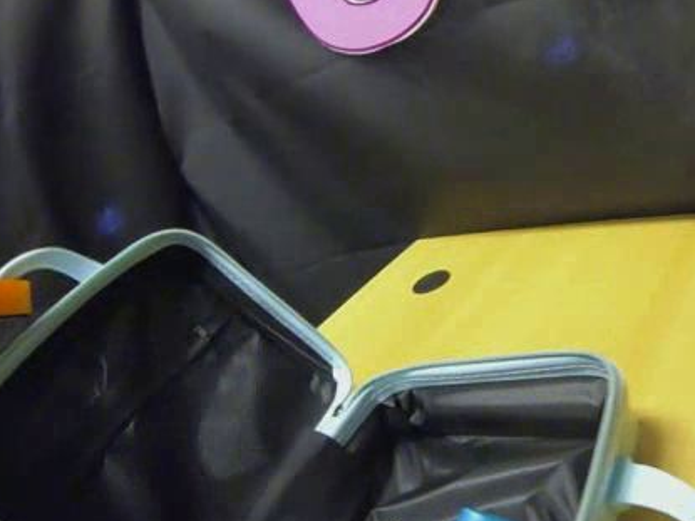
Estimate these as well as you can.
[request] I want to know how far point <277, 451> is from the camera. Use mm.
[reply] Somewhere near 400 mm.
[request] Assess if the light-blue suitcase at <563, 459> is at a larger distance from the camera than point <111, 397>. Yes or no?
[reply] No
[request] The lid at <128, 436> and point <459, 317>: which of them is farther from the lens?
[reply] Point <459, 317> is farther.
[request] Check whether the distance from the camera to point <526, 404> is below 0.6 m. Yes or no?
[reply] Yes
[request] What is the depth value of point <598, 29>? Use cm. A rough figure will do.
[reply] About 49 cm.
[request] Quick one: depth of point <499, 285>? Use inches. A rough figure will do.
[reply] Around 25 in.
